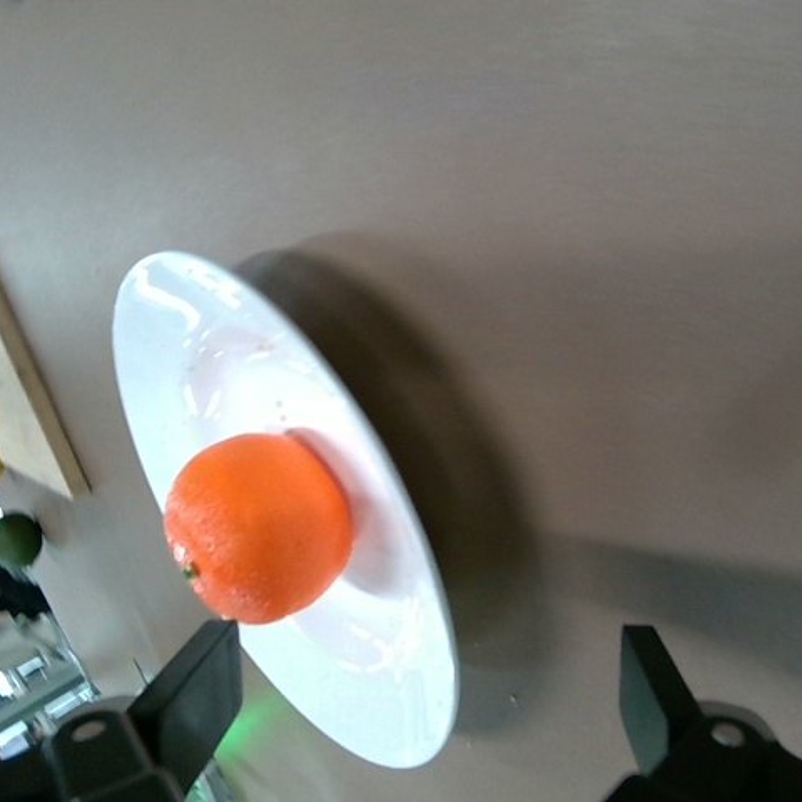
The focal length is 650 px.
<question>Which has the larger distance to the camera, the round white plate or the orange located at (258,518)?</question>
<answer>the round white plate</answer>
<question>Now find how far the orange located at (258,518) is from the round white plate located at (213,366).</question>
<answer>about 0.088 m</answer>
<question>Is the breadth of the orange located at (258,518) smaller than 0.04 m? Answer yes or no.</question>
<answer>no</answer>
